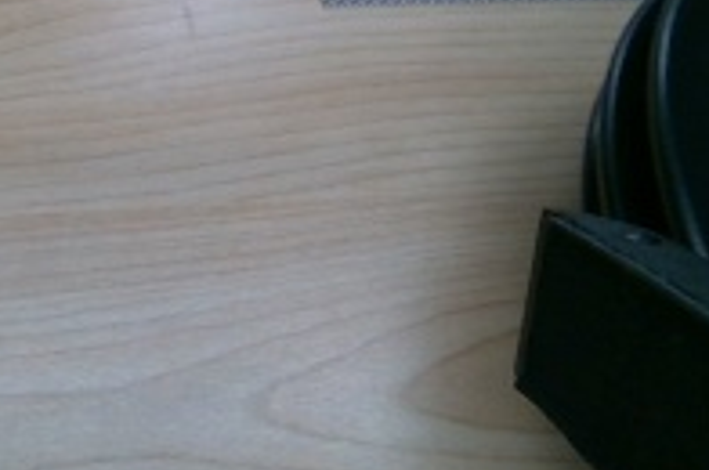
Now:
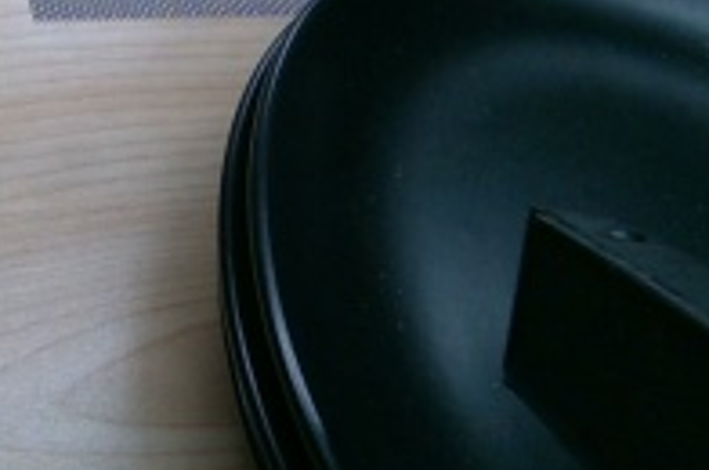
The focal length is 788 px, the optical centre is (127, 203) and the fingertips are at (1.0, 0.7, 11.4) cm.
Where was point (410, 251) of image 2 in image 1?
out of view
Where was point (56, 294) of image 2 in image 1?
[382, 284]
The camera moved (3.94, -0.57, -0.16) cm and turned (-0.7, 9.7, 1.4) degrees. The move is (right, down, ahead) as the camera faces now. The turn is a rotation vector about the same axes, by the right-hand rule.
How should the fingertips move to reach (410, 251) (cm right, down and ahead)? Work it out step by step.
Same point in image 1: out of view, so can't triangulate
Depth ≈ 16.2 cm
Right of the camera = (x - centre x) · depth / focal length = (410 - 127) · 16.2 / 788 = 5.8 cm
Down from the camera = (y - centre y) · depth / focal length = (251 - 203) · 16.2 / 788 = 1.0 cm
From the fingertips = (right, down, depth) - fingertips = (5.8, 1.0, 16.2) - (1.0, 0.7, 11.4) = (4.8, 0.3, 4.8) cm
Between the fingers? no
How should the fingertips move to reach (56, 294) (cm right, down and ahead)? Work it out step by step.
Same point in image 1: (382, 284)
Lens distortion: small
With the camera's turn undone = (382, 284) rotated by (0.7, -9.7, -1.4) degrees = (242, 267)
Parallax in x = 242 - 56 = 186 px
Pixels from centre = 242 - 127 = 115 px
Depth = (focal length · move right - pixels from centre · move ahead) / parallax = (788 · 3.94 - 115 · (-0.16)) / 186 = (3104.72 - (-18.4)) / 186 = 3123.12 / 186 = 16.8 cm
Right of the camera = (x - centre x) · depth / focal length = (56 - 127) · 16.8 / 788 = -1.5 cm
Down from the camera = (y - centre y) · depth / focal length = (294 - 203) · 16.8 / 788 = 1.9 cm
From the fingertips = (right, down, depth) - fingertips = (-1.5, 1.9, 16.8) - (1.0, 0.7, 11.4) = (-2.5, 1.2, 5.4) cm
Between the fingers? no
